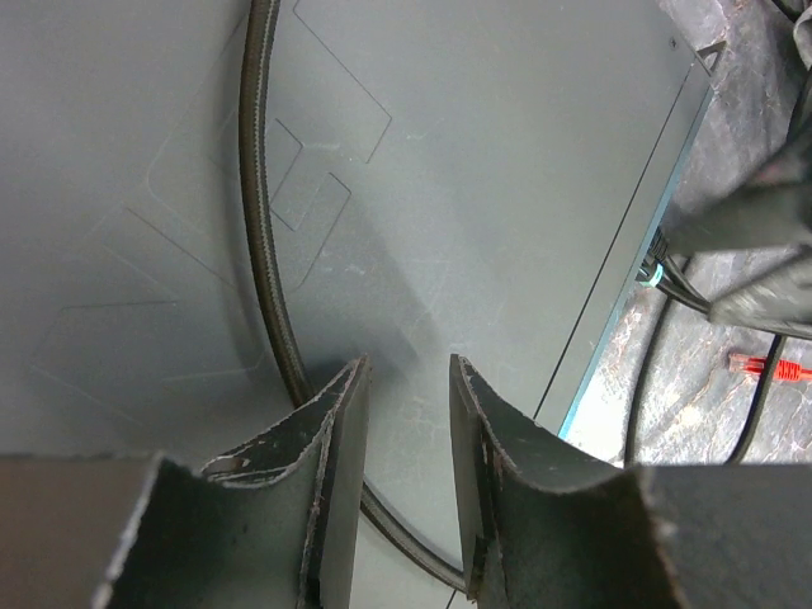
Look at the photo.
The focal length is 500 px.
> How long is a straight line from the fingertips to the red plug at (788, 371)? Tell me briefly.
From the fingertips, the distance to the red plug at (788, 371) comes to 30.2 centimeters.
